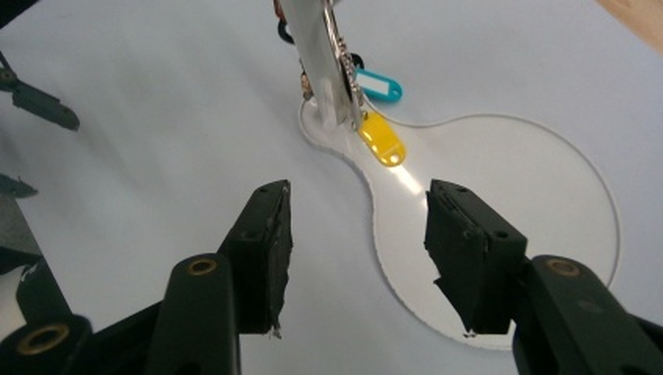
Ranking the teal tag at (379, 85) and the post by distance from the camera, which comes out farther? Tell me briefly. The teal tag is deeper.
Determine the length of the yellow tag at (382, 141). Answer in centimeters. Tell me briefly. 4.7 cm or so.
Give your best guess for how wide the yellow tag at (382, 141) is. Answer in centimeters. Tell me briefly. Approximately 2.2 cm.
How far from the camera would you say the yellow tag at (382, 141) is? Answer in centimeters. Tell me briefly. Around 27.0 cm.
